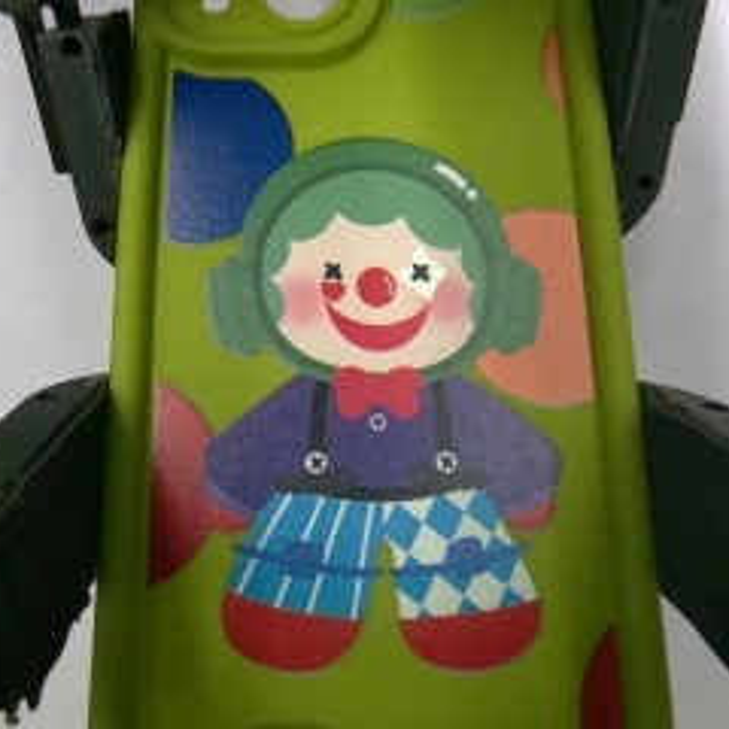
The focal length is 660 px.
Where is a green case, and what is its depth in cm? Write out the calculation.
Location: (378, 539)
Endpoints: (113, 364), (630, 364)
Span in pixels = 630 - 113 = 517 px
True span ≈ 6.4 cm
Distance = focal length * true span / span in pixels = 660 * 6.4 / 517 = 8.2 cm
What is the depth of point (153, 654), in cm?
7.5
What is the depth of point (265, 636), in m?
0.076
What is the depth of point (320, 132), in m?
0.090
